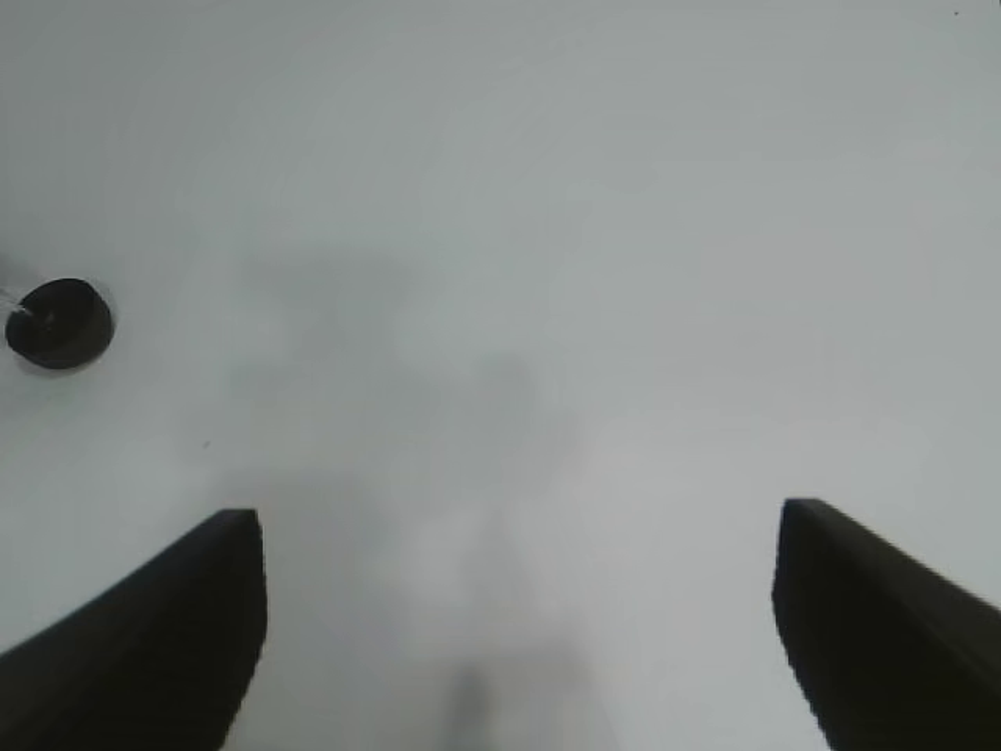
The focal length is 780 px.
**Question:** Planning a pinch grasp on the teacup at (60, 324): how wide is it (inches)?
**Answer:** 1.8 in

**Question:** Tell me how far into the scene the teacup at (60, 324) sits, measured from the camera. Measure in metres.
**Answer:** 0.387 m

